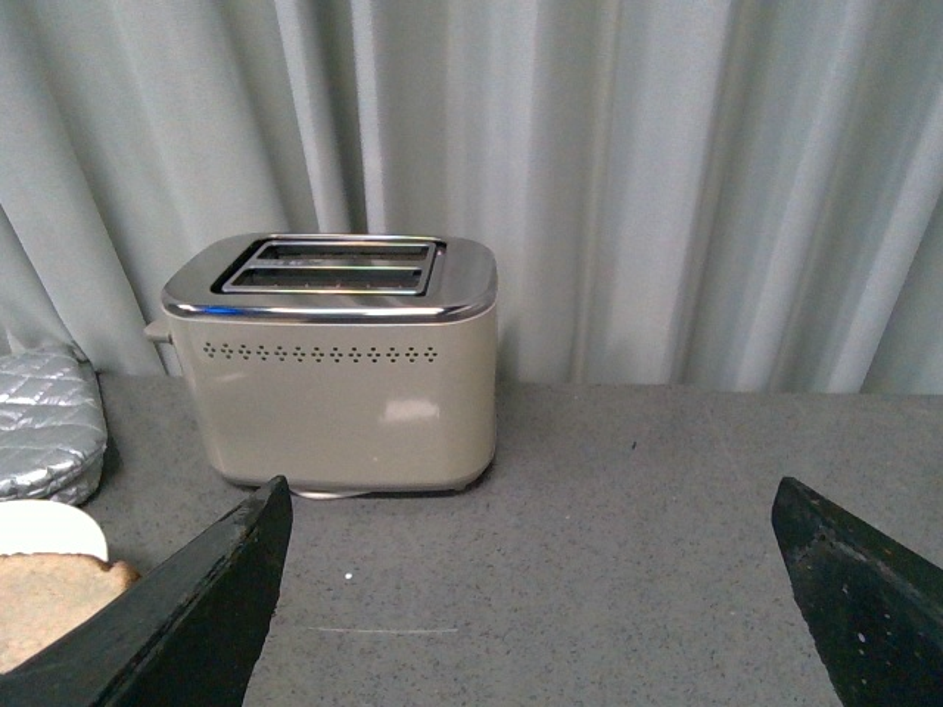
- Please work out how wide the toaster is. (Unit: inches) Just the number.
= 9.3
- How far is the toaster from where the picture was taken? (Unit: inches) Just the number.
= 16.5
